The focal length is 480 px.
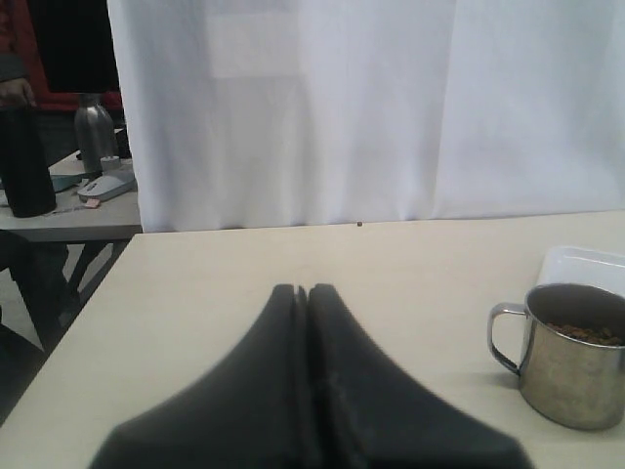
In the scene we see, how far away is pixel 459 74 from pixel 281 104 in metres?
0.23

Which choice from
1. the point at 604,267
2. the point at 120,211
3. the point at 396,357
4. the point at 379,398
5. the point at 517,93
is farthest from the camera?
the point at 120,211

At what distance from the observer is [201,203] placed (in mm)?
666

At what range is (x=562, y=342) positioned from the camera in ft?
1.07

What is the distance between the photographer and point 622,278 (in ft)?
1.74

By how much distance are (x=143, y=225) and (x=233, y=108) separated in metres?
0.21

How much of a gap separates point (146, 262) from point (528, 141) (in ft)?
1.71

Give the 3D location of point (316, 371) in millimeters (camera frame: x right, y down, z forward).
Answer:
(1, 30, 92)

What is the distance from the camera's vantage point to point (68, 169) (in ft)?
3.20

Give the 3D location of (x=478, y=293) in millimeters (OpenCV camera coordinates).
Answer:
(178, 86, 514)

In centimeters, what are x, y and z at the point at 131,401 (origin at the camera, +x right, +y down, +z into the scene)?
(-14.4, 15.1, 38.9)

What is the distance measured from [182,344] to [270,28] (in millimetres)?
368

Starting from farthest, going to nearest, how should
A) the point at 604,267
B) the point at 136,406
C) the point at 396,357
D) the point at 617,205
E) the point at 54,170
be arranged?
the point at 54,170
the point at 617,205
the point at 604,267
the point at 396,357
the point at 136,406

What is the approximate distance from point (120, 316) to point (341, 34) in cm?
40.3

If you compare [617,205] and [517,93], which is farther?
[617,205]

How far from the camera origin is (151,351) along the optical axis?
44.4 centimetres

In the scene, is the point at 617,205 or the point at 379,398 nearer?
the point at 379,398

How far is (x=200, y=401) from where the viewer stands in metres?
0.07

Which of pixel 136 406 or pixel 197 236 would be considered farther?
pixel 197 236

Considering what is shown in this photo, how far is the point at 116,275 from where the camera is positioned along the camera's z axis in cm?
57.5

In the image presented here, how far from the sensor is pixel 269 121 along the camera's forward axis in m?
0.62

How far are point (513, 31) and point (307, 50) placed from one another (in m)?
0.25

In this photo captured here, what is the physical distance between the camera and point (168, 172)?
0.65m
